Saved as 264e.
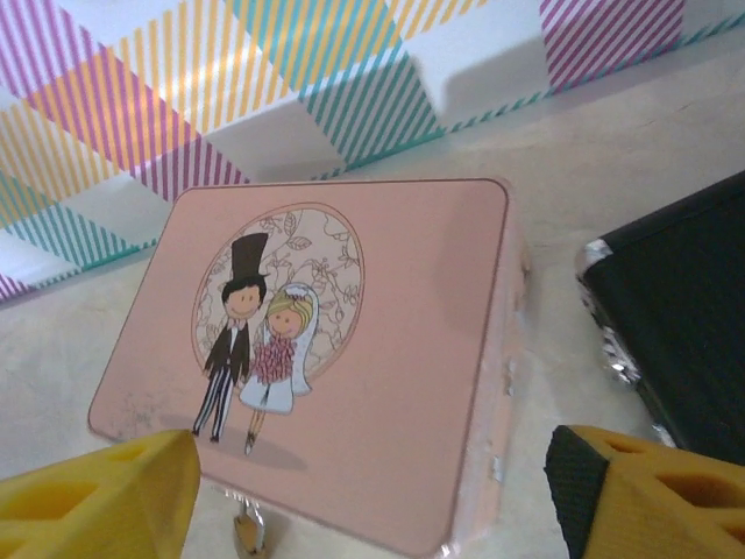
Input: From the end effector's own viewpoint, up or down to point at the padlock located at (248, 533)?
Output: down
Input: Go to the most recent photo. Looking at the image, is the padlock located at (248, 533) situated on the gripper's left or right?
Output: left
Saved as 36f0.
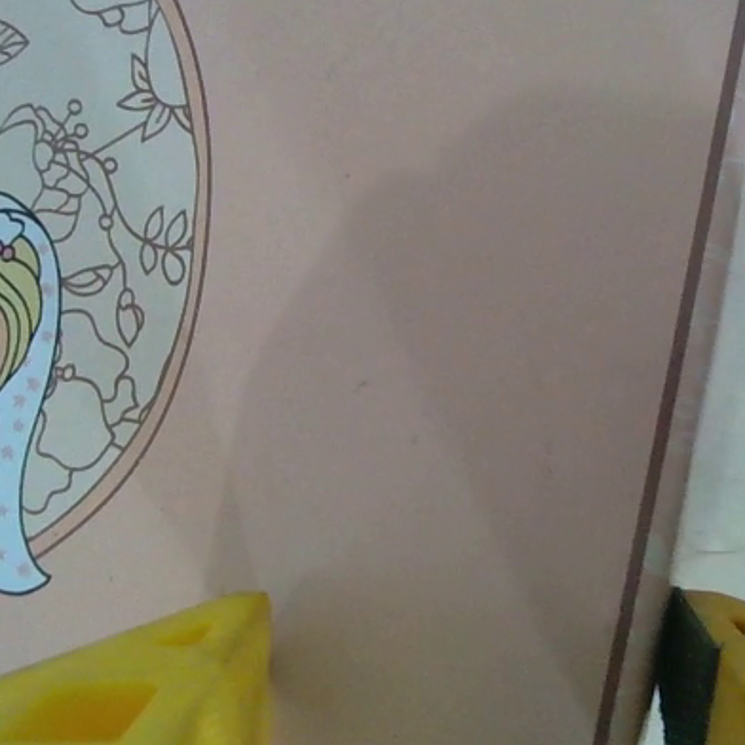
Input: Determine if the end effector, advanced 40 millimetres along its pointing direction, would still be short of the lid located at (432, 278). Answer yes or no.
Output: No.
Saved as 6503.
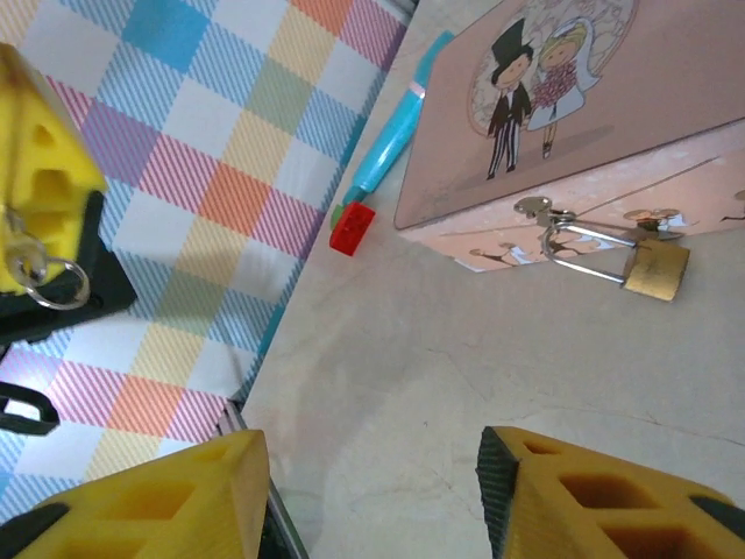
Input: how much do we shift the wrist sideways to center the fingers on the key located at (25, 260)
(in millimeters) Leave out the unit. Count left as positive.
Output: 94
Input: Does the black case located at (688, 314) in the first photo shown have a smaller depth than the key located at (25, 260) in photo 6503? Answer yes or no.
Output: No.
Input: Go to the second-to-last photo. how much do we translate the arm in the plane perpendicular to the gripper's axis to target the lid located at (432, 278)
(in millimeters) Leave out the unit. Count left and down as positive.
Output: [5, -38]
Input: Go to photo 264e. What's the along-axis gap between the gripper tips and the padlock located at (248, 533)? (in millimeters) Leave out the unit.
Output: 118
